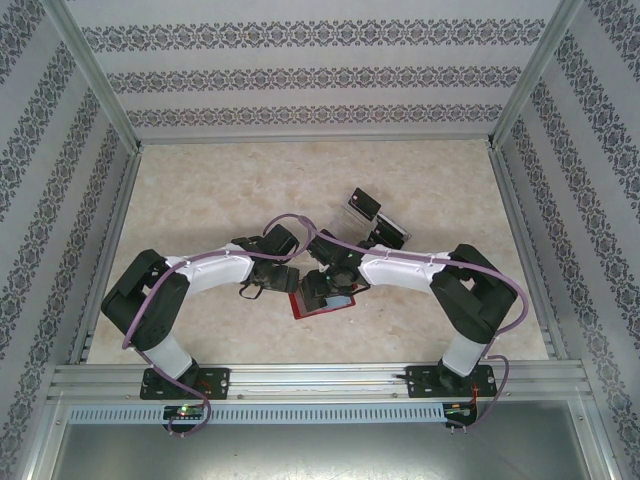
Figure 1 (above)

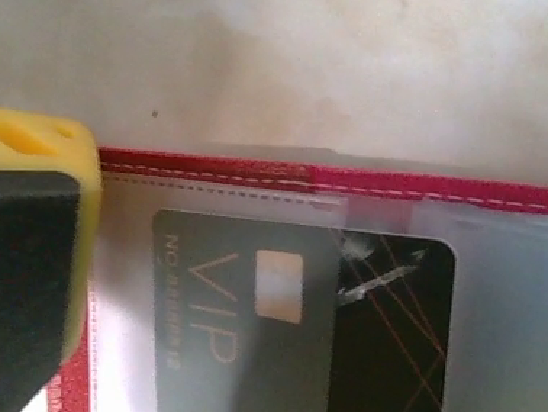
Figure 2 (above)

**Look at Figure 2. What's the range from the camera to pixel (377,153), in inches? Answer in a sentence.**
The estimated depth of pixel (377,153) from the camera is 3.6 inches.

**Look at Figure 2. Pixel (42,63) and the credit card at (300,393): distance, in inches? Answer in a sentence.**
As the crow flies, pixel (42,63) to the credit card at (300,393) is 3.2 inches.

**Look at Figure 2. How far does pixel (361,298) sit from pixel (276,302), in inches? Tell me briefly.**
From pixel (276,302) to pixel (361,298) it is 0.6 inches.

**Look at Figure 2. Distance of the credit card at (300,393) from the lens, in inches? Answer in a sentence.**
By my estimate, the credit card at (300,393) is 4.0 inches from the camera.

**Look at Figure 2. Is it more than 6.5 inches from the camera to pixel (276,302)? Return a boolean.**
false

